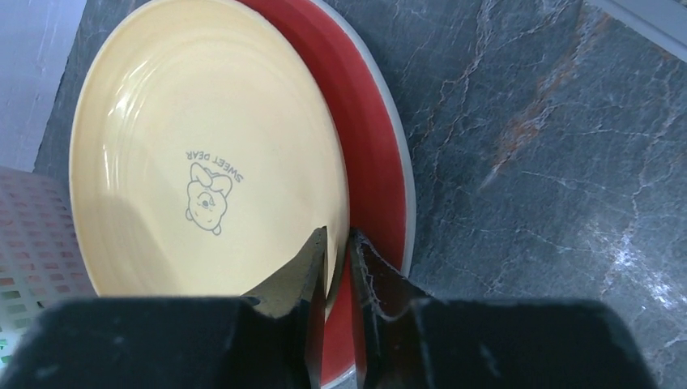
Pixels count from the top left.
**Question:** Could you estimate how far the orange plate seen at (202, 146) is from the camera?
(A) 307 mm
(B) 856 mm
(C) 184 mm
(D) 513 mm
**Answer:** C

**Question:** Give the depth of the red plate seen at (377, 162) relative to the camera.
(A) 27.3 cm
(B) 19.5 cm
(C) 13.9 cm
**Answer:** C

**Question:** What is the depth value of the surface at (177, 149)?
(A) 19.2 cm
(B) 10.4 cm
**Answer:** A

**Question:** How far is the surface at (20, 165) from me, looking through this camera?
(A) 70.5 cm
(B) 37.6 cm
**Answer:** B

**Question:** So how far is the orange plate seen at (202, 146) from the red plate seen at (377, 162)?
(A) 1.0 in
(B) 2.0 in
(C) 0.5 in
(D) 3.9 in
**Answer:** D

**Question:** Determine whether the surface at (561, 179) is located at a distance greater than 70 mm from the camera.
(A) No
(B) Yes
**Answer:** B

